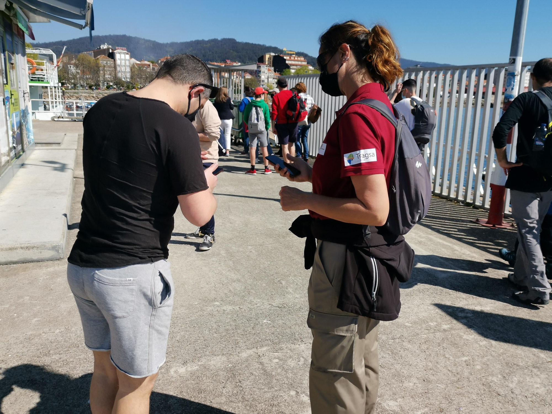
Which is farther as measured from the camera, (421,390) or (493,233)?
(493,233)

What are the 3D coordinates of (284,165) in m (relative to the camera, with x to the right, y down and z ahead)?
(0.04, -0.21, 2.21)

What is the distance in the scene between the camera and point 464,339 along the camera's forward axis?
333 centimetres

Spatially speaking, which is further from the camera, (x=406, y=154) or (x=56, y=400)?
(x=56, y=400)

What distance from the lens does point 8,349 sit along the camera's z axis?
2.99m

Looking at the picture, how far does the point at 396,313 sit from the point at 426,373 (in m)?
1.28

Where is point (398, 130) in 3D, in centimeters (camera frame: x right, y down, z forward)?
(49, -31, 176)

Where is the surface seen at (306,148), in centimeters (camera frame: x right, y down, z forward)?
(78, -150, 1145)

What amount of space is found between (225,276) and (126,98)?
291cm

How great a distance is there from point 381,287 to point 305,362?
1373 mm

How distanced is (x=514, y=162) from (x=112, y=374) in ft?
12.6

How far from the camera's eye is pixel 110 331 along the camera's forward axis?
1.76 m

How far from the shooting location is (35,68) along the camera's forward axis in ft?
75.4

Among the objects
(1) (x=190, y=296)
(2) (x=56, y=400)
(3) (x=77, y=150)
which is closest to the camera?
(2) (x=56, y=400)

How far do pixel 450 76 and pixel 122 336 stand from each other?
751cm

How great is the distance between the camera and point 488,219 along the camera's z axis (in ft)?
20.9

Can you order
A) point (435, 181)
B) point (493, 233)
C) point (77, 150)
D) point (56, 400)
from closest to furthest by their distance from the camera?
point (56, 400)
point (493, 233)
point (435, 181)
point (77, 150)

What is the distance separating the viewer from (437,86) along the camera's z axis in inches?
310

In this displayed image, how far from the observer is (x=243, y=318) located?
353 cm

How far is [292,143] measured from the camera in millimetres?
9977

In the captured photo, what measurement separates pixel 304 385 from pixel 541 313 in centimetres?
232

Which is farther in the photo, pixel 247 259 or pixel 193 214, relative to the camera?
pixel 247 259

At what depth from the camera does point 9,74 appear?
7953 mm
